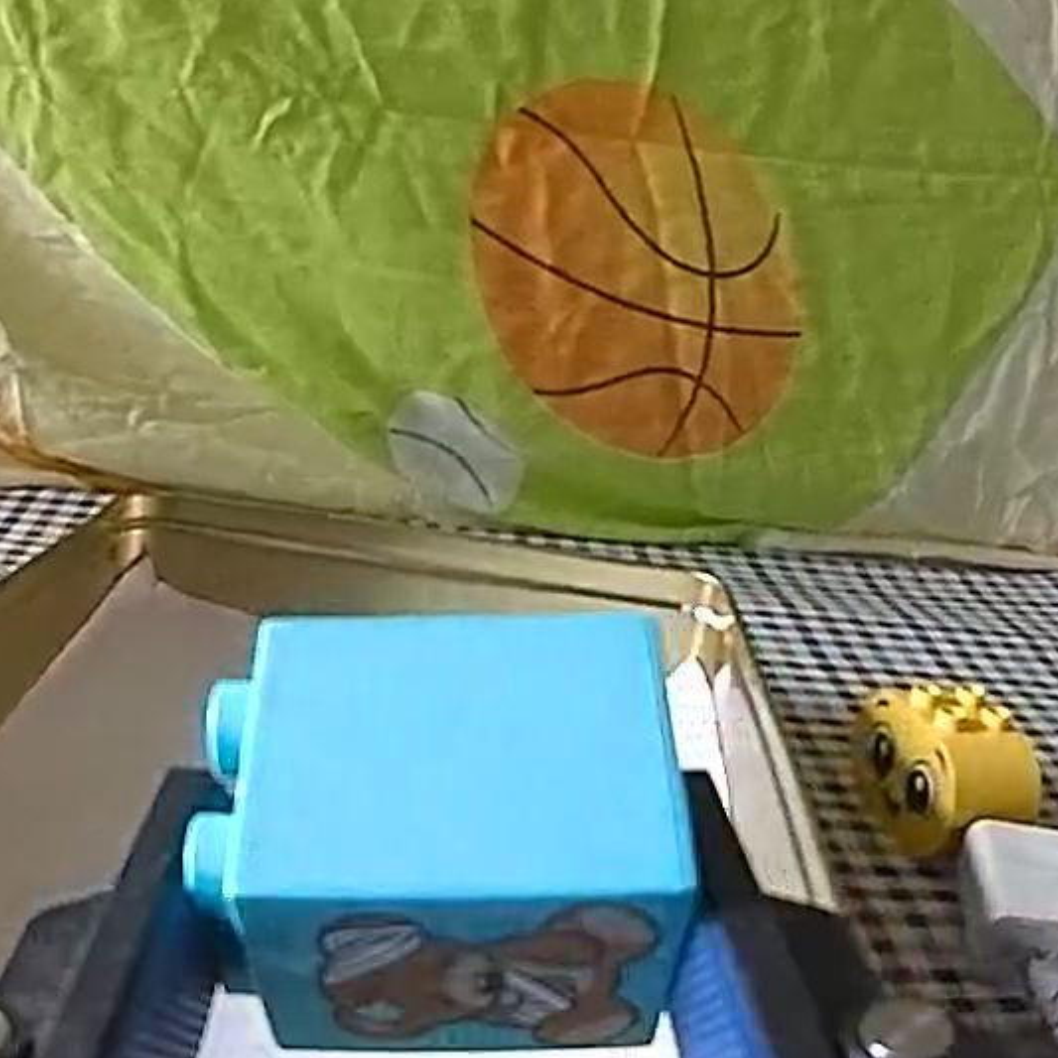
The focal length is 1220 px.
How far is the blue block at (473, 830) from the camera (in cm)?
10.2
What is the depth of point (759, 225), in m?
0.51
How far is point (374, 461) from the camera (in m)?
0.54
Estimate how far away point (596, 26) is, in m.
0.47
